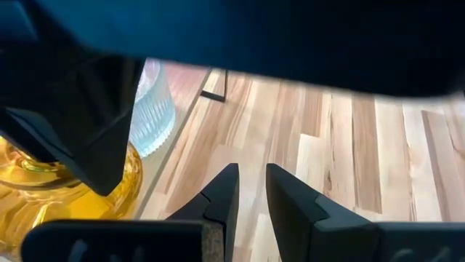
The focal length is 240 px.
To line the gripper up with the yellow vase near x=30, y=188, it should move 11.4 cm to the left and 1.2 cm down.
